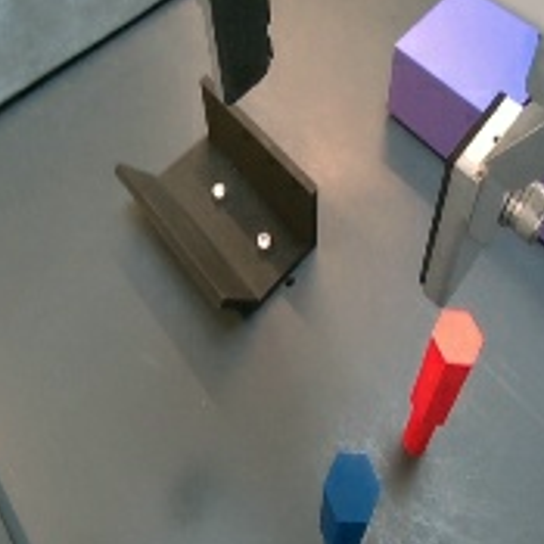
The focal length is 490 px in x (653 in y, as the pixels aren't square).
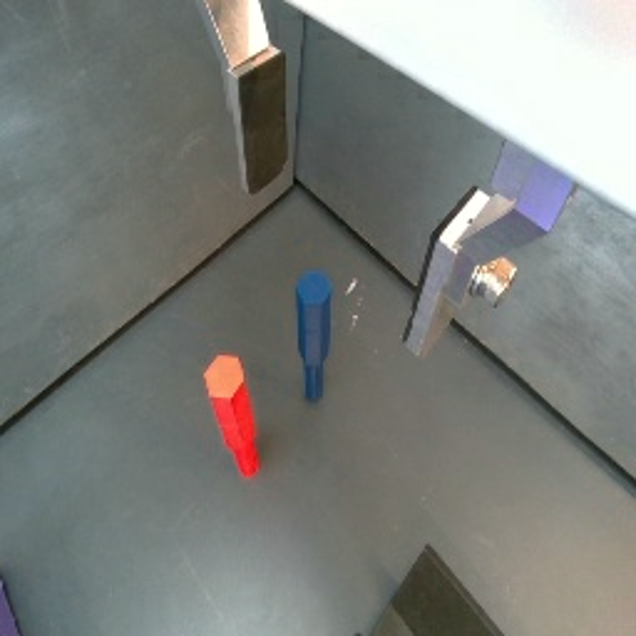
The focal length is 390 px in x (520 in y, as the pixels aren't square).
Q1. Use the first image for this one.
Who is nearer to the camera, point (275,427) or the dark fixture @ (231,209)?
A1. point (275,427)

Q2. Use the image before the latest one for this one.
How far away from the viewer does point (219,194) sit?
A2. 368 millimeters

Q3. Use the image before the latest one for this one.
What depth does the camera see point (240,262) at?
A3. 349 millimeters

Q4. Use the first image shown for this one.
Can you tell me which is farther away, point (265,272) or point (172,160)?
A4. point (172,160)

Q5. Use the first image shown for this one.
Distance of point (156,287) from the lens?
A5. 351 millimeters

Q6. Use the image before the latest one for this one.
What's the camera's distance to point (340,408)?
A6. 305 millimeters

